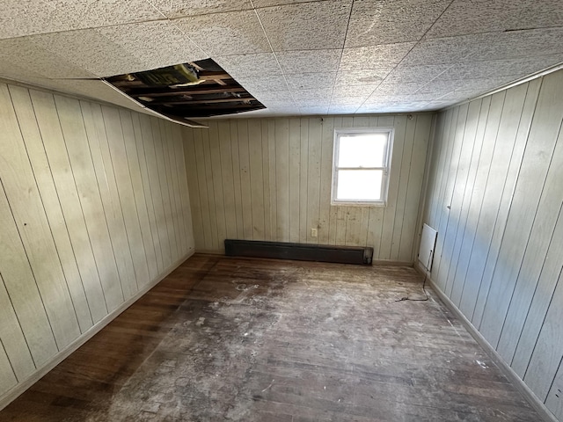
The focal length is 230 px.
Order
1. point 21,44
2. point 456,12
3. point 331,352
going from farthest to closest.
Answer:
point 331,352 > point 21,44 > point 456,12

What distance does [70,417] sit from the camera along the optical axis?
1.49 meters

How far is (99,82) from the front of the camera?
1.54 m

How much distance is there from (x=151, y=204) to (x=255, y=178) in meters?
1.45

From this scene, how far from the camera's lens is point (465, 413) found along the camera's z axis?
148 centimetres

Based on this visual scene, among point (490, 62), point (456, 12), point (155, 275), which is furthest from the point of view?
point (155, 275)

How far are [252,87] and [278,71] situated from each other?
412 millimetres

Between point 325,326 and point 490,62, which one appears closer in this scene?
point 490,62

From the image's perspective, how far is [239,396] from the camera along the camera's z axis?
63.1 inches

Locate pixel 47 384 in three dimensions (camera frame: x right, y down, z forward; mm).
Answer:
(-1758, 1303, 1714)

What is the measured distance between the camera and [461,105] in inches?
94.8

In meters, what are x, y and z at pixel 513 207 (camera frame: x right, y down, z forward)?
(1.74, -0.02, 1.72)

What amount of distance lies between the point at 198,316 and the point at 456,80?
10.1 ft

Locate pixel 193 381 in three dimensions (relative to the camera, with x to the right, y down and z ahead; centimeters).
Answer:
(-66, 128, 172)

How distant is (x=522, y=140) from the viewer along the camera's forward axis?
5.46 feet

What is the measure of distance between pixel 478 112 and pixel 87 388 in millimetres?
3989

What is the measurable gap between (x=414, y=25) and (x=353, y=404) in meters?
2.16

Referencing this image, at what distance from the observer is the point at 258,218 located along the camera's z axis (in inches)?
144

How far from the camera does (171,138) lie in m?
3.23

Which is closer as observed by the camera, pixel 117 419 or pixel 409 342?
pixel 117 419

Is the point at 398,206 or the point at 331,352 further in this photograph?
the point at 398,206

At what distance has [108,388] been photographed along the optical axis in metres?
1.68

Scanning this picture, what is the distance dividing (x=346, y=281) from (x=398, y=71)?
2.41 m
